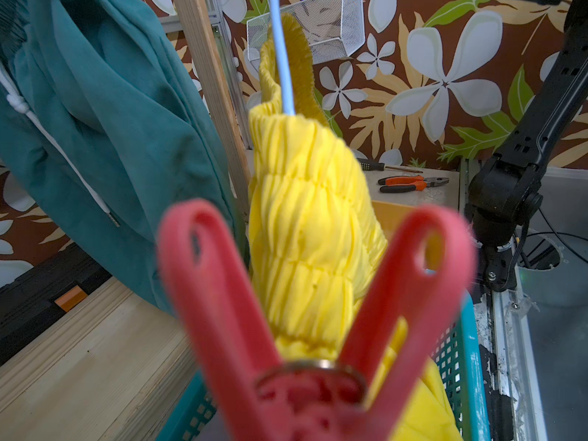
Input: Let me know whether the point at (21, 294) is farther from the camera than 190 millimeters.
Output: yes
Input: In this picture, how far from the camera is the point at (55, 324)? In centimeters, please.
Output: Maybe 41.4 centimeters.
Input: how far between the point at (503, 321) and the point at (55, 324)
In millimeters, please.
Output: They're about 685 millimeters apart.
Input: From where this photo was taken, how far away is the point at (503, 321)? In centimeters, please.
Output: About 34.3 centimeters.
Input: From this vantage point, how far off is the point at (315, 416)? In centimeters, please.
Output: I'd estimate 6.2 centimeters.
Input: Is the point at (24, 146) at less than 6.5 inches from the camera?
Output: no
